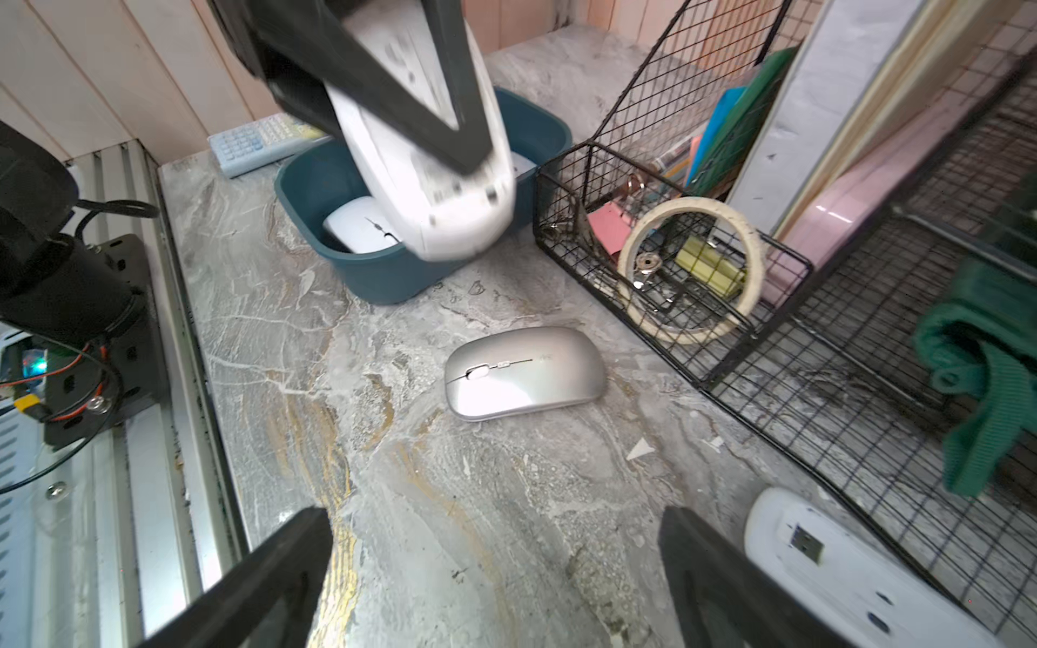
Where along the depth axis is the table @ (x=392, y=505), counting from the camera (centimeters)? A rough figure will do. Its depth is about 22 centimeters.
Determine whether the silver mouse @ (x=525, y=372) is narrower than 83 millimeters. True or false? True
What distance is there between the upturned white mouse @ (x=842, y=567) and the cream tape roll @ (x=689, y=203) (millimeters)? It's about 202 millimeters.
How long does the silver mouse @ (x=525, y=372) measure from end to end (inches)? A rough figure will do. I'd guess 4 inches.
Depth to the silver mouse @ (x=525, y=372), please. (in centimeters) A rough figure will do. 24 centimeters.
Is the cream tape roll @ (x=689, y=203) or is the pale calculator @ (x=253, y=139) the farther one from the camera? the pale calculator
